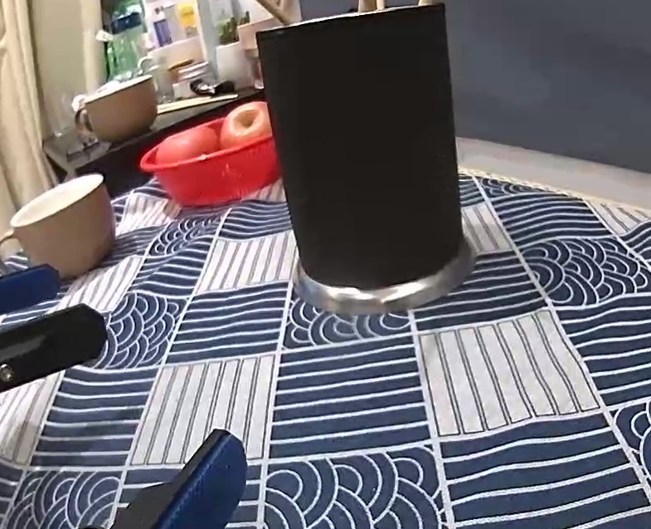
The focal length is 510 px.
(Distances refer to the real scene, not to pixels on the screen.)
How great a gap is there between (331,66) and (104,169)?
45.2 cm

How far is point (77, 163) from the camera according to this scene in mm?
595

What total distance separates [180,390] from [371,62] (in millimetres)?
193

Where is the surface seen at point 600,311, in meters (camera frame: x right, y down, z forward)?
(0.145, 0.025, 0.241)

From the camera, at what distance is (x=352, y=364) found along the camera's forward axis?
0.833ft

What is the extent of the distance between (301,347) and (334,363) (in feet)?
0.08

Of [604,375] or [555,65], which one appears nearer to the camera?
[604,375]

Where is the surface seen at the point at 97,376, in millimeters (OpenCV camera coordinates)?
(-146, 66, 292)

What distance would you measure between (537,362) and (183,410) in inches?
7.04

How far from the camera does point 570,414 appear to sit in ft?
0.62

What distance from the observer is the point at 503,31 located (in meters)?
0.42

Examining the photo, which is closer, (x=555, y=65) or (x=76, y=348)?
(x=76, y=348)

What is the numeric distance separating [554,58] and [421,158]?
236mm

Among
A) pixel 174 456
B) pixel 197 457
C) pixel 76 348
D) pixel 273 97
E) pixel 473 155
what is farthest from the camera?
pixel 473 155

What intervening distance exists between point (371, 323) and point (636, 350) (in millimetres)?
142

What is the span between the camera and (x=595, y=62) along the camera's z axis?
36.4 cm

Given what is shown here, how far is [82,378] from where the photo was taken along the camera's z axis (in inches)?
11.55

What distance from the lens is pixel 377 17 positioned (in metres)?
0.22

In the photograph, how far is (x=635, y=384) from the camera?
0.19 meters

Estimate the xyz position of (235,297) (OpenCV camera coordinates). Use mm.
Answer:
(-61, 21, 338)

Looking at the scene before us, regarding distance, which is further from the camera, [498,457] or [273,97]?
[273,97]

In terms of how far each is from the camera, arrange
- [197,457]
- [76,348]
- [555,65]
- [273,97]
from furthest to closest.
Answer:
[555,65], [273,97], [76,348], [197,457]

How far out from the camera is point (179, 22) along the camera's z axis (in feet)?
2.83
